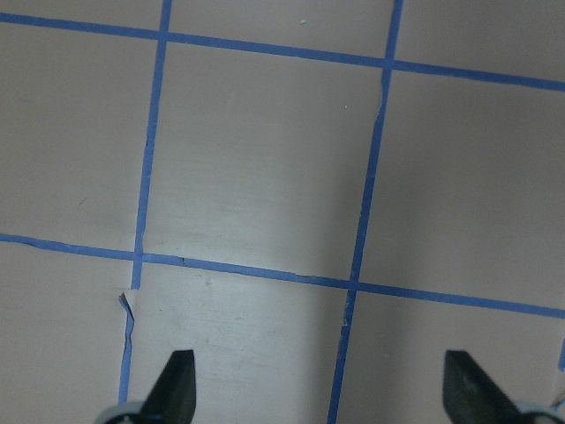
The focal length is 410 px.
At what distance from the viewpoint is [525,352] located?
18.00 inches

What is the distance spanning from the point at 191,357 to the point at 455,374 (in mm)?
90

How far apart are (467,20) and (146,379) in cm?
53.7

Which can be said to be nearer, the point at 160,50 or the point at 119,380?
the point at 160,50

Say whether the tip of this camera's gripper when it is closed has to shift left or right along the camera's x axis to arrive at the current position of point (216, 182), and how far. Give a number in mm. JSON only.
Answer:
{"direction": "left", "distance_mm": 90}

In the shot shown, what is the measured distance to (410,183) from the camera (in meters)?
0.447

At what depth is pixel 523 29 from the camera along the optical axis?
43.1cm

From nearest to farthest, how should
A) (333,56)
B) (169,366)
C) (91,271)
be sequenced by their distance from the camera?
(169,366) → (333,56) → (91,271)

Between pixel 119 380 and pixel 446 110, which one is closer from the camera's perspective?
pixel 446 110

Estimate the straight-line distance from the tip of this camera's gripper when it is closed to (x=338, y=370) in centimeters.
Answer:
33.4

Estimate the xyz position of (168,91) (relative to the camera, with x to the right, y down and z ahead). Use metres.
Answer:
(-0.130, -0.132, 0.450)

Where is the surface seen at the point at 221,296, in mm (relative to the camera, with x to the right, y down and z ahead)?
(-74, 97, 466)

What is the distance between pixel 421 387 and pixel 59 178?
18.70 inches

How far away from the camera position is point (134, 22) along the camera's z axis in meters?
0.446

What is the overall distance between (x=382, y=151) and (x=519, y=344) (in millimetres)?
266

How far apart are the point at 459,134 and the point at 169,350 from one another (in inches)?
15.97

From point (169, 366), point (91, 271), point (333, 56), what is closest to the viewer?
point (169, 366)

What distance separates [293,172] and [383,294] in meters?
0.170

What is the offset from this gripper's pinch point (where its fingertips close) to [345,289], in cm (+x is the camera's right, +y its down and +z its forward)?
(5.5, 2.9, 29.9)

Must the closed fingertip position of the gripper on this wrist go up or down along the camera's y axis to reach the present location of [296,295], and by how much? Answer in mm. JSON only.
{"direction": "down", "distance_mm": 37}

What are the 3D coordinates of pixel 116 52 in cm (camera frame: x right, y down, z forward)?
(-18.7, -17.5, 44.9)

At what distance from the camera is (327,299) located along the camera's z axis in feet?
1.513

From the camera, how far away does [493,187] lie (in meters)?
0.445

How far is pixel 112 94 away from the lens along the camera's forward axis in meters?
0.453

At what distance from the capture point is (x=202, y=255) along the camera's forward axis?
46.3 centimetres

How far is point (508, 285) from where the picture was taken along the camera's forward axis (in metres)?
0.452
